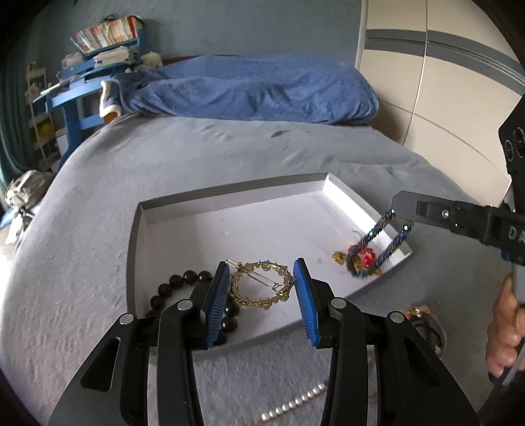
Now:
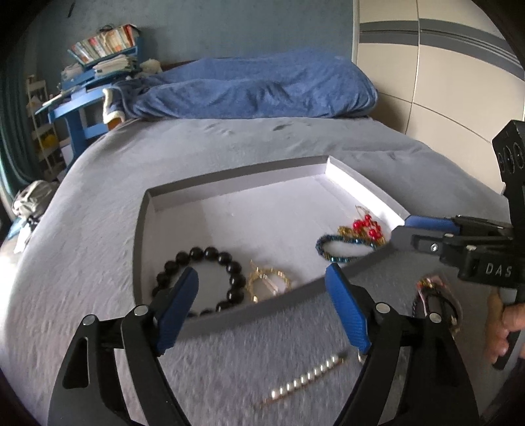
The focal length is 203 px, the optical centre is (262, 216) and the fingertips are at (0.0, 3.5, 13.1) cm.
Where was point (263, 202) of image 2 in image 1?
[258, 220]
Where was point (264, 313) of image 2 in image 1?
[257, 341]
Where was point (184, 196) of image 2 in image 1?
[178, 209]
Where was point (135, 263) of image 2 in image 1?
[128, 280]
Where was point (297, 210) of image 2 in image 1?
[292, 231]
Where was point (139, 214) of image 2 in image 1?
[132, 226]
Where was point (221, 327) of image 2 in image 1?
[214, 353]
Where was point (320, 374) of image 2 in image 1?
[307, 400]
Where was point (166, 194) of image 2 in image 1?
[159, 207]
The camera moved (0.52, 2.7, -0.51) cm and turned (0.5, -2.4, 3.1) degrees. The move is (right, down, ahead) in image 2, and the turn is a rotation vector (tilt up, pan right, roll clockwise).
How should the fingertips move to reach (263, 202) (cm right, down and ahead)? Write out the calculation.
Same point in image 1: (258, 220)
Lens distortion: small
Corrected for the turn = (258, 220) rotated by (-0.5, 2.4, -3.1) degrees = (267, 222)
Shift in y = 222 − 202 = 20 px
Pixels from centre = 222 − 216 = 6 px
Depth = (focal length × move down − pixels from centre × move ahead) ÷ shift = (203 × 2.7 − 6 × (-0.51)) ÷ 20 = (548.1 − (-3.06)) ÷ 20 = 551.16 ÷ 20 = 27.6 cm
Right of the camera = (x − centre x) × depth ÷ focal length = (263 − 262) × 27.6 ÷ 203 = 0.1 cm
Down from the camera = (y − centre y) × depth ÷ focal length = (202 − 216) × 27.6 ÷ 203 = -1.9 cm
Offset = (right, down, depth) − fingertips = (0.1, -1.9, 27.6) − (0.0, 3.5, 13.1) = (0.1, -5.4, 14.5) cm
Between the fingers? no
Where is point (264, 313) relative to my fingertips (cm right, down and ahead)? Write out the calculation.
Same point in image 1: (257, 341)
Lens distortion: too large to triangulate
Depth ≈ 14.0 cm
Right of the camera ≈ 0.2 cm
Down from the camera ≈ 7.2 cm
Offset = (right, down, depth) − fingertips = (0.2, 7.2, 14.0) − (0.0, 3.5, 13.1) = (0.2, 3.7, 0.9) cm
Between the fingers? no
